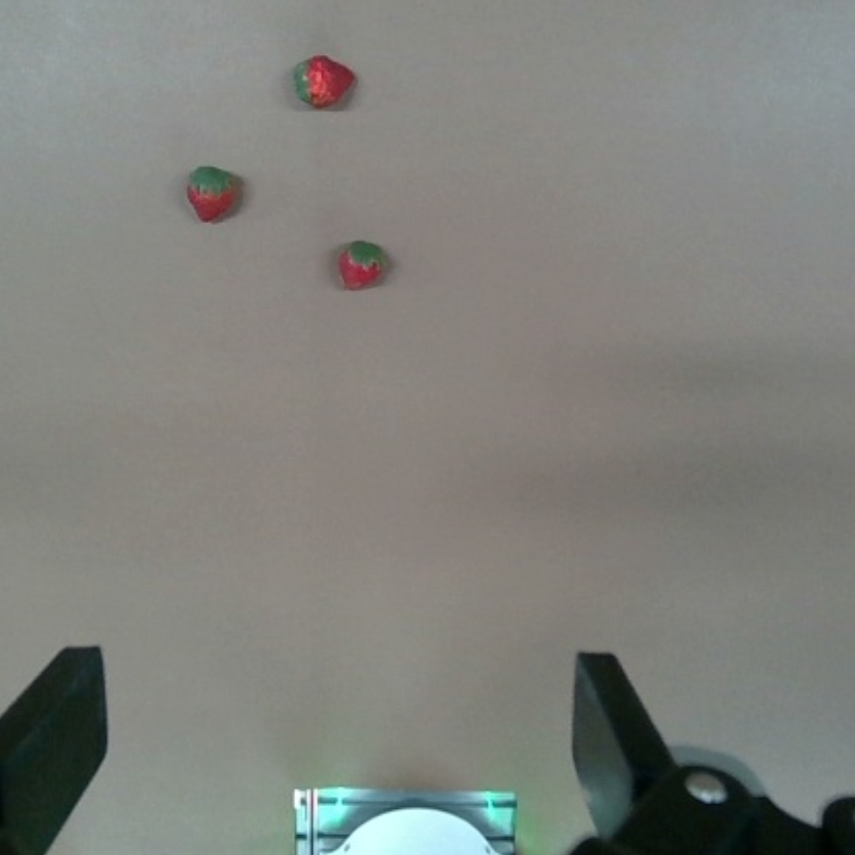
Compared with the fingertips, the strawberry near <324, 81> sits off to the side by 1.4 inches to the left.
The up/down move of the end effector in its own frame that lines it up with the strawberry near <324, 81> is 8.3 inches up.
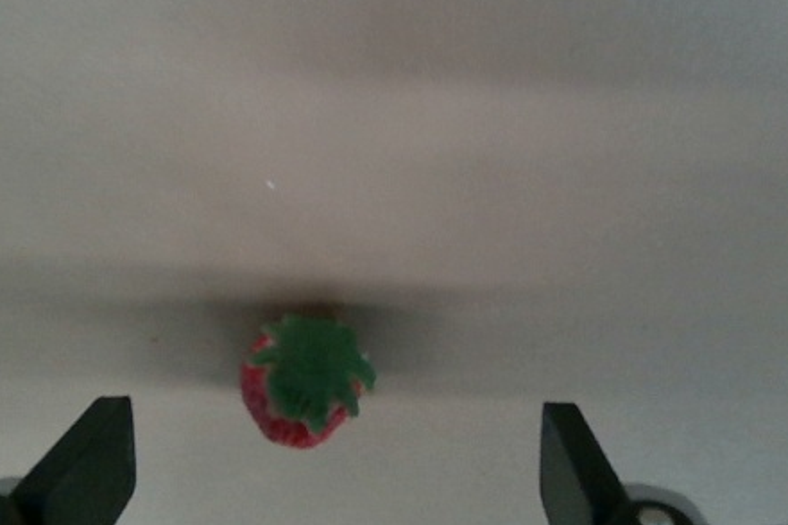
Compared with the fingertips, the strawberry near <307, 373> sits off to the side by 0.4 inches to the left.
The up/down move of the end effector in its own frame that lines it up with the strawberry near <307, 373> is 0.3 inches up.
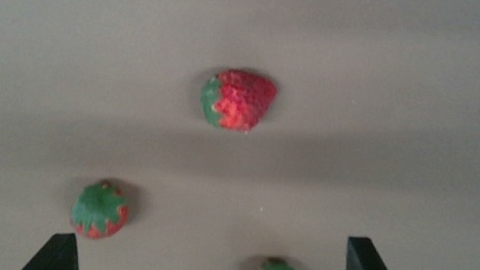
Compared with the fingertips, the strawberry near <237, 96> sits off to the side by 0.3 inches to the right.
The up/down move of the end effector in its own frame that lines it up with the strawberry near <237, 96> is 1.7 inches up.
